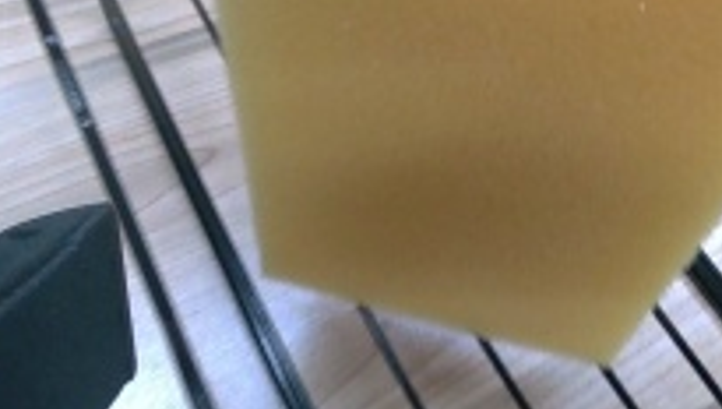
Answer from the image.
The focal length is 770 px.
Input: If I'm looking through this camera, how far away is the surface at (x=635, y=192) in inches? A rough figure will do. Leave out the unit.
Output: 4
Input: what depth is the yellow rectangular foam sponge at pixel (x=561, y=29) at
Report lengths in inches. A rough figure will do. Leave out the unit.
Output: 3
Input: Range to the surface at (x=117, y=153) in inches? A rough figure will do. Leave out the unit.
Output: 8
